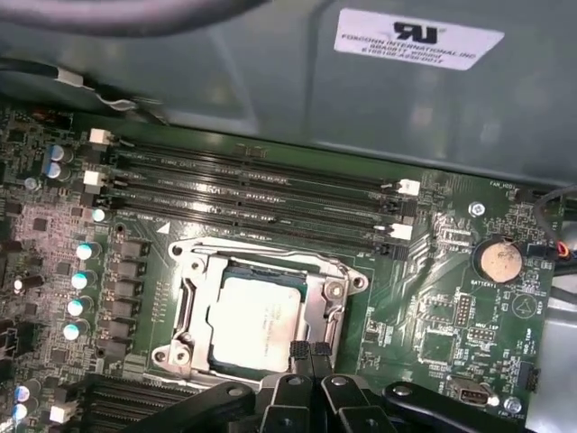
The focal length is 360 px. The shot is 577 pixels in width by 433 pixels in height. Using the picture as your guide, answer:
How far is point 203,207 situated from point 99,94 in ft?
0.225

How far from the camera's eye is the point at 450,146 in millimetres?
144

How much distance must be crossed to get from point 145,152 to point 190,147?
0.91 inches

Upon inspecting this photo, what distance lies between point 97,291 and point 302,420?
5.66 inches

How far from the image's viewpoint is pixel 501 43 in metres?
0.067

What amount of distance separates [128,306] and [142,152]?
0.078 m

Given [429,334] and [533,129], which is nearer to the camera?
[533,129]

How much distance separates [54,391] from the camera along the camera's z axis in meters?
0.169

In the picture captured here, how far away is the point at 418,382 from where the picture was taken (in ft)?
0.595

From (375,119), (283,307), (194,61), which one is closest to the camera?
(194,61)

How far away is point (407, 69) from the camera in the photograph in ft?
0.277

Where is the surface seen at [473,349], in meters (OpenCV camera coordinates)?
(0.095, 0.066, 0.181)

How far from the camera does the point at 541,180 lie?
0.562ft

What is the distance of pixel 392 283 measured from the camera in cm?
18.1

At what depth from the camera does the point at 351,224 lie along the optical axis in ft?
0.589

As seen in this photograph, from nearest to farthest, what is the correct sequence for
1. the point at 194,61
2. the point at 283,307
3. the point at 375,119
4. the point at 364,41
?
the point at 364,41, the point at 194,61, the point at 375,119, the point at 283,307

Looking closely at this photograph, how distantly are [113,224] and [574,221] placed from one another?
0.247 meters

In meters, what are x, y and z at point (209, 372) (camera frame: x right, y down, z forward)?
(-0.039, 0.077, 0.181)

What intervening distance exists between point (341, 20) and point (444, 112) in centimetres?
5.5

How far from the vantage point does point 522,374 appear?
17.9cm

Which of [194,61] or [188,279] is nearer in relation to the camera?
[194,61]

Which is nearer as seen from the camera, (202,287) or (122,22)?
(122,22)

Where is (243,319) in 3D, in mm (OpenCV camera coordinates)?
(-21, 49, 176)
